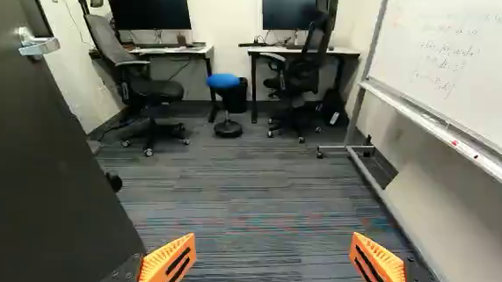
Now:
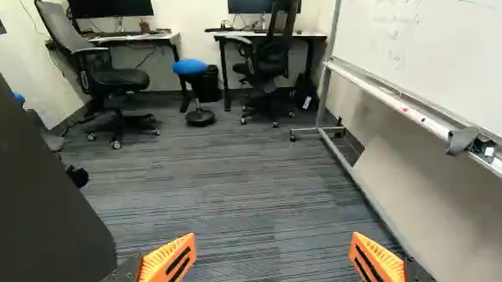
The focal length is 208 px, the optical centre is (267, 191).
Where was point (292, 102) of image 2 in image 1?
[319, 117]
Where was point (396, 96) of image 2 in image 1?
[441, 126]
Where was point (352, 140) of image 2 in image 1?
[382, 160]
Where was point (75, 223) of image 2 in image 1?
[111, 237]
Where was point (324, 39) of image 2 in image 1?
[357, 56]
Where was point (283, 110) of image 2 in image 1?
[310, 125]
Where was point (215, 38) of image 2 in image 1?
[249, 53]
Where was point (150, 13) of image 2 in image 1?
[188, 27]
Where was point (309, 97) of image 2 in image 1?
[336, 113]
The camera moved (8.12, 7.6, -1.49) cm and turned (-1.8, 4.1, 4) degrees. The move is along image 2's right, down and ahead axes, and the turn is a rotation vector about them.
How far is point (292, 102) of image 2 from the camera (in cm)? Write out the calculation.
In image 1: (319, 117)
Lens distortion: small
Without the rotation = (319, 117) rotated by (1.8, -4.1, -4) degrees = (299, 108)
Parallax in x = 299 - 292 = 7 px, too small to triangulate
Depth ≈ 285.1 cm
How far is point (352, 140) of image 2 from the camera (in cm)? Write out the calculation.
In image 1: (382, 160)
Lens distortion: small
Without the rotation = (382, 160) rotated by (1.8, -4.1, -4) degrees = (361, 147)
Parallax in x = 361 - 352 = 9 px, too small to triangulate
Depth ≈ 190.9 cm
